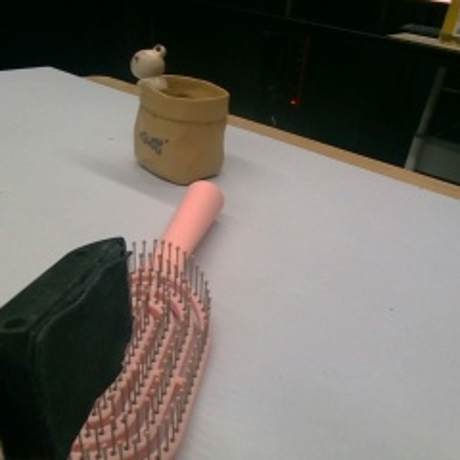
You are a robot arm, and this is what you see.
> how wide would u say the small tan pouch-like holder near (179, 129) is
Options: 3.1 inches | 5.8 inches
3.1 inches
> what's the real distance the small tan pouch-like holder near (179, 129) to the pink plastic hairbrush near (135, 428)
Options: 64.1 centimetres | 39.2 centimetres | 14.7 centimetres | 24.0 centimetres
24.0 centimetres
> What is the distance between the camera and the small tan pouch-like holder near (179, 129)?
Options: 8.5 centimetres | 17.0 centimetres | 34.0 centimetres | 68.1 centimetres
34.0 centimetres
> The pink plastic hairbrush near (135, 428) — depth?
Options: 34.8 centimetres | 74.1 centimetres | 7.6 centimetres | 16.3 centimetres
16.3 centimetres
